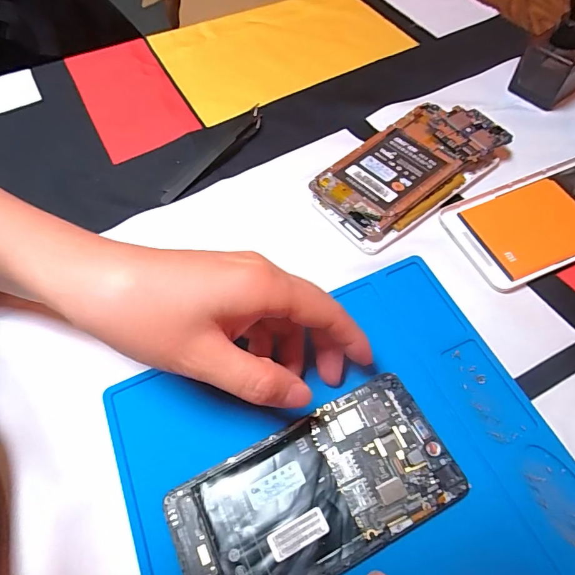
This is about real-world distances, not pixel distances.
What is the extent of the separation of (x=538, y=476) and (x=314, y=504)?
4.72 inches

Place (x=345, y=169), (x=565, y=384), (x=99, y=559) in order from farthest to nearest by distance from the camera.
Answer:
(x=345, y=169) → (x=565, y=384) → (x=99, y=559)

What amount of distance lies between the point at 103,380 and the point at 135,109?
26.7 centimetres

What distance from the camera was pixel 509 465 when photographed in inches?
8.78

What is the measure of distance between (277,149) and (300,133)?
27mm

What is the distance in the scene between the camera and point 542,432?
0.751 feet

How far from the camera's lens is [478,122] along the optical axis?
0.333 metres

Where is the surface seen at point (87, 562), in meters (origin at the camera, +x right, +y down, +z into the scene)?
(-0.099, 0.137, 0.205)

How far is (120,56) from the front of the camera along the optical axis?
44.9 centimetres

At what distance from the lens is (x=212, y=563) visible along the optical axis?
8.11 inches

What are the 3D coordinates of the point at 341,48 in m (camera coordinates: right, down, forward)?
(0.056, -0.246, 0.425)

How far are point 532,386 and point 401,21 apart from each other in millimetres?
401

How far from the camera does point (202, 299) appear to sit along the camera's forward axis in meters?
0.177

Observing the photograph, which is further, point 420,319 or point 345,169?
point 345,169

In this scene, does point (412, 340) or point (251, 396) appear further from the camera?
point (412, 340)

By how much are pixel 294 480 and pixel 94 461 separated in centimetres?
11.2

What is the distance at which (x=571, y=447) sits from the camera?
0.741 feet

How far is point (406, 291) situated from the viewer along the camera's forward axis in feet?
0.913

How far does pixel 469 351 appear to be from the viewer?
25.5 cm

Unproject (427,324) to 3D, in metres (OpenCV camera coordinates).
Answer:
(0.090, 0.024, 0.266)

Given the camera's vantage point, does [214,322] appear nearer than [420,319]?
Yes

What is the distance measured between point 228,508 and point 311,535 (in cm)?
4.5

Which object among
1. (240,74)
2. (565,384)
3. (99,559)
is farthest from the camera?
(240,74)
